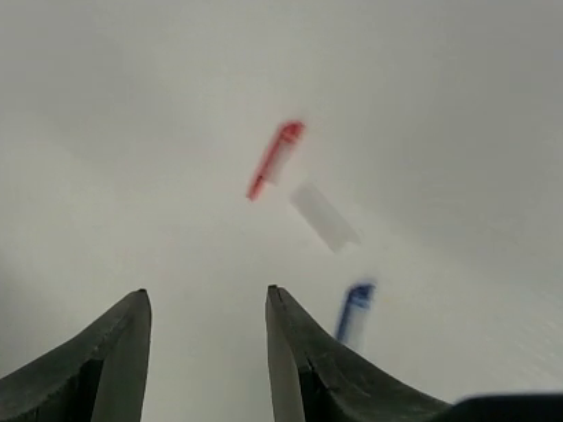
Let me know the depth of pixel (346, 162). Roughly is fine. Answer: 30 cm
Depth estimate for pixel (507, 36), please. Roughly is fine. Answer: 27 cm
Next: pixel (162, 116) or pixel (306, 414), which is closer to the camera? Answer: pixel (306, 414)
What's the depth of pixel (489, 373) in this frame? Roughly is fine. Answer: 25 cm
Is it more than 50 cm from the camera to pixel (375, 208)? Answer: no
